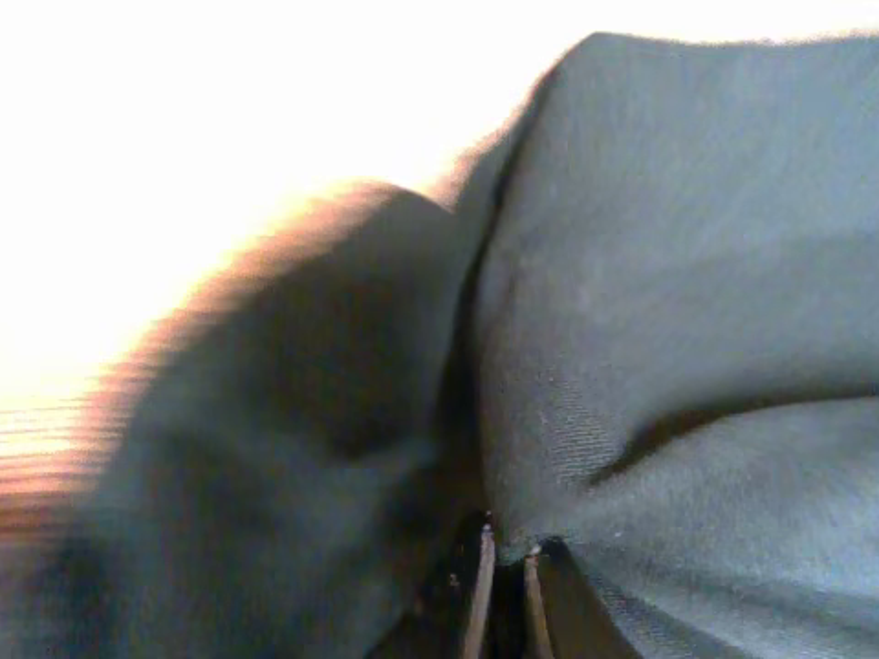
Prompt: is the dark garment at (632, 357) left of the jaws
[a] Yes
[b] No
Response: b

Prompt: tcp to the grey garment at (726, 271) along the approach axis, how far
[a] 3.3 centimetres
[b] 5.6 centimetres
Response: b

Prompt: Compute the lateral displacement of the grey garment at (726, 271) from the center of the fingertips.
[a] 4.9 centimetres left
[b] 4.9 centimetres right
Response: b

Prompt: Forward distance along the gripper's pointing direction, fingertips to the dark garment at (632, 357)?
[a] 2.4 centimetres
[b] 4.5 centimetres
[c] 8.4 centimetres
Response: b

Prompt: wrist view, fingers at the grey garment at (726, 271), up or down?
[a] down
[b] up
Response: b

